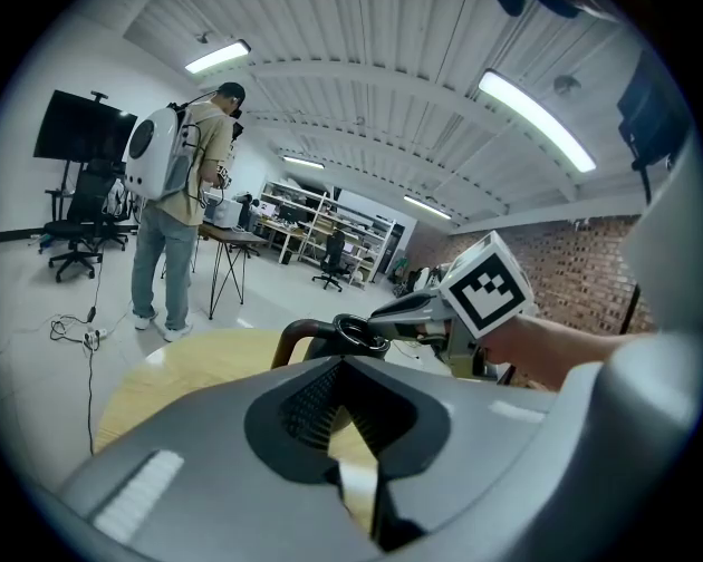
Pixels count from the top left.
camera-to-teapot at <334, 336> distance (feet): 0.7
spatial distance pixel <247, 370> to the teapot at <334, 336> (feet): 0.9
pixel <460, 350> or pixel <241, 201> in front: pixel <460, 350>
pixel <384, 209> / pixel <477, 365> distance (feet): 16.0
